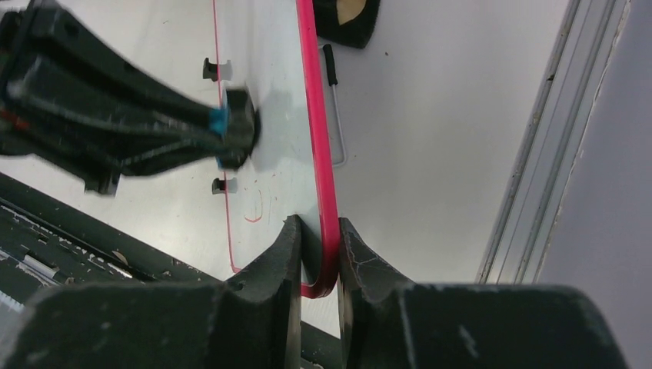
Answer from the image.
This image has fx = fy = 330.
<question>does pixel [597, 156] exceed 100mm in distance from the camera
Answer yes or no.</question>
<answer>yes</answer>
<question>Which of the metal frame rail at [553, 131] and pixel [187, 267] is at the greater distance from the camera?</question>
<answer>pixel [187, 267]</answer>
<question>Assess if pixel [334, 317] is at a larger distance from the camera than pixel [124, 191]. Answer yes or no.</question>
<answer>no</answer>
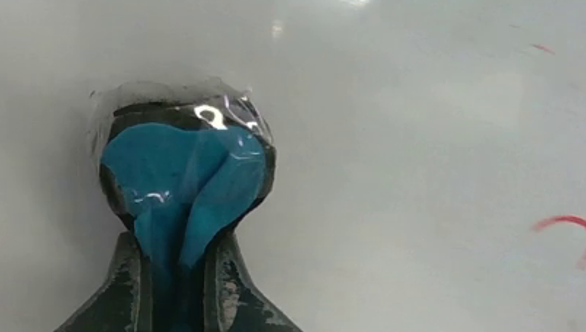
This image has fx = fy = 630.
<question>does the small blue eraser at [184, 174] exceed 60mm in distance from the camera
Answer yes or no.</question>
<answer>yes</answer>
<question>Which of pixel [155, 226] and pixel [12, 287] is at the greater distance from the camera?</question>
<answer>pixel [12, 287]</answer>
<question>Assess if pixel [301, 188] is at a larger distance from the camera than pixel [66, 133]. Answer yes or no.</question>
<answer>yes</answer>
